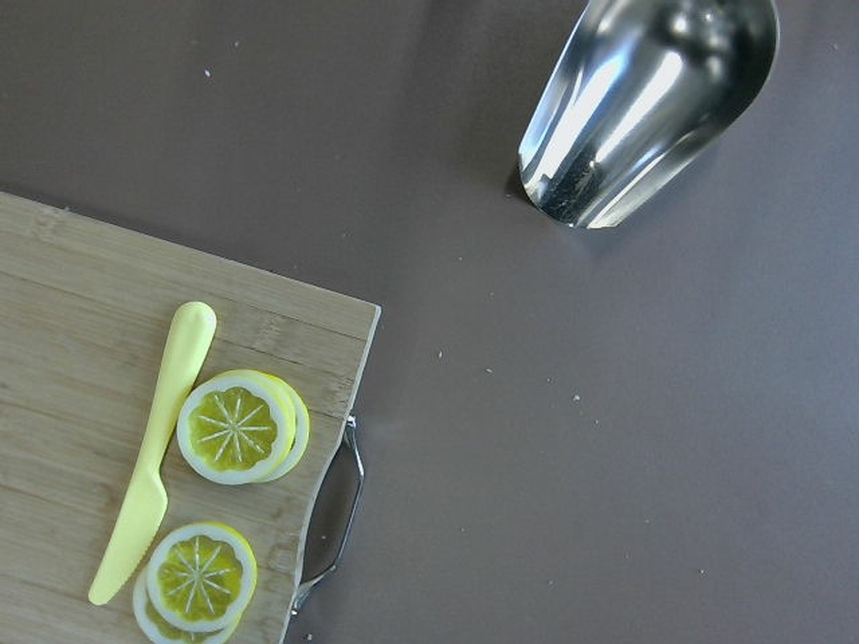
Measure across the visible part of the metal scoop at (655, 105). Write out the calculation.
Actual span ≈ 9.1 cm
Opposite edges: (560, 58), (717, 136)
Apparent span = √((717 − 560)² + (136 − 58)²) = 175 px
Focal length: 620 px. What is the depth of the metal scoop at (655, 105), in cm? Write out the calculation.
Distance = focal length × actual span ÷ apparent span = 620 × 9.1 ÷ 175 = 32.2 cm
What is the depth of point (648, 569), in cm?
35.1
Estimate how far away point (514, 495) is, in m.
0.351
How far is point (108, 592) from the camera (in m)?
0.333
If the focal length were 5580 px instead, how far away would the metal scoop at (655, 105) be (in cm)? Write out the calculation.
Distance = focal length × actual span ÷ apparent span = 5580 × 9.1 ÷ 175 = 290.2 cm
